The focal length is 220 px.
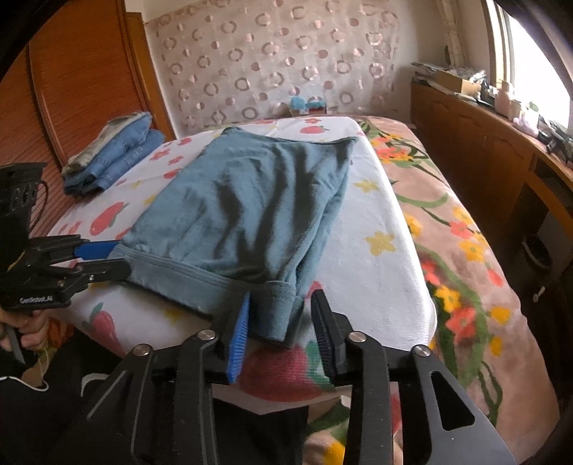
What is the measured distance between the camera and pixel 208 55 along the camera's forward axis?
4.838 ft

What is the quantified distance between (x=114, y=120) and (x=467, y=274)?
0.97 metres

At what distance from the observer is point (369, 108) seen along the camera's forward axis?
167.9cm

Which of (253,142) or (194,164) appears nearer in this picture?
(194,164)

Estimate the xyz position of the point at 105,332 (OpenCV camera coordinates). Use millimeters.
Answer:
(-148, 81, 130)

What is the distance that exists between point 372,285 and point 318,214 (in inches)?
2.74

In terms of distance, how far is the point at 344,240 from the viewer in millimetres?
166

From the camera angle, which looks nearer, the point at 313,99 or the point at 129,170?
the point at 129,170

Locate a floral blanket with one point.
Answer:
(465,250)

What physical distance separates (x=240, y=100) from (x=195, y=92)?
490 millimetres

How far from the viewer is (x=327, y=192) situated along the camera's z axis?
197 mm

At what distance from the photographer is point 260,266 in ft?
0.47

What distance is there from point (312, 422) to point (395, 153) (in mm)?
969

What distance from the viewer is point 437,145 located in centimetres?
127.9

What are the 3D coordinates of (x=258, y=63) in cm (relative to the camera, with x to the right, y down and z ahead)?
(-20.0, -157.5, 154.3)

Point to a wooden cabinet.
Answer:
(465, 142)

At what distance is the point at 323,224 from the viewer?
17.1cm

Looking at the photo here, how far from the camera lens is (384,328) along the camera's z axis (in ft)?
0.36

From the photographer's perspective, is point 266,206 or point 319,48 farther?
point 319,48
